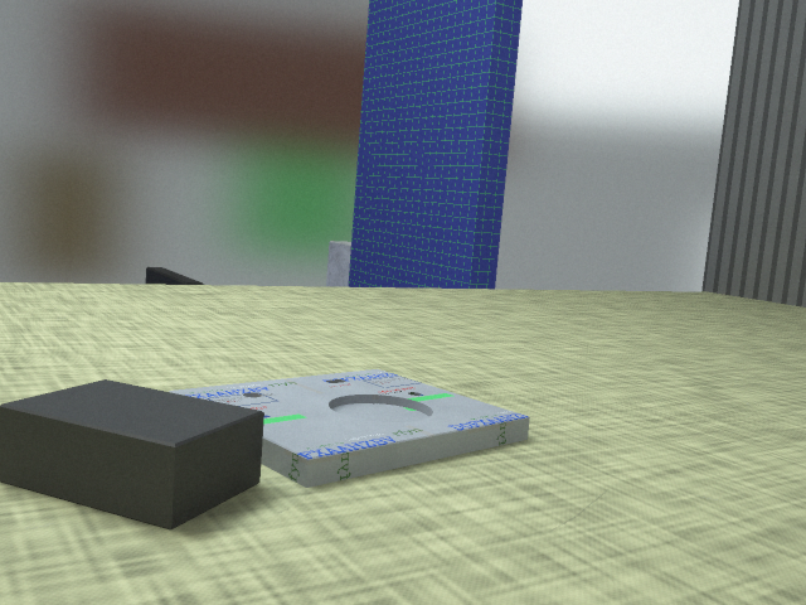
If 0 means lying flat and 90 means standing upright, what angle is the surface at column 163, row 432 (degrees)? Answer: about 0 degrees
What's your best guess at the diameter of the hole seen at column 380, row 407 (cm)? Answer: about 4.7 cm
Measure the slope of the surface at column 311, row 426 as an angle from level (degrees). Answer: about 0 degrees
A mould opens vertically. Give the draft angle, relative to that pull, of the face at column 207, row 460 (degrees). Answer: about 0 degrees
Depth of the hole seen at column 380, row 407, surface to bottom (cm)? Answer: about 0.4 cm
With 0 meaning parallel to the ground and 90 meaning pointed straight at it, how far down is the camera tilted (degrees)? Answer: about 7 degrees
